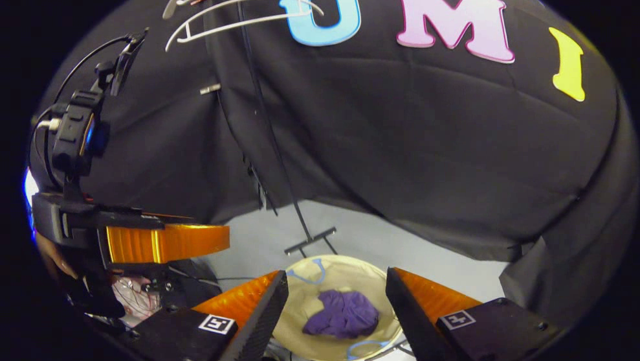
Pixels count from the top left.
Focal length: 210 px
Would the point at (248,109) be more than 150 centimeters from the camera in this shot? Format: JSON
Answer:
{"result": false}
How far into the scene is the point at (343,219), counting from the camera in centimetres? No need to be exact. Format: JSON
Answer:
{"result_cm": 104}
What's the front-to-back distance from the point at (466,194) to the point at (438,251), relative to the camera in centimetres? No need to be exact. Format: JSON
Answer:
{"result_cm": 17}
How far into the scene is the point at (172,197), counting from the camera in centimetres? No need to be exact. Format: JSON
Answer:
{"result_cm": 92}
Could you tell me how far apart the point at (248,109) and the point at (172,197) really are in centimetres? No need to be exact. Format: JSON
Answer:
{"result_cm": 67}
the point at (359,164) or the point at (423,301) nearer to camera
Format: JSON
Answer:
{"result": "point at (423,301)"}
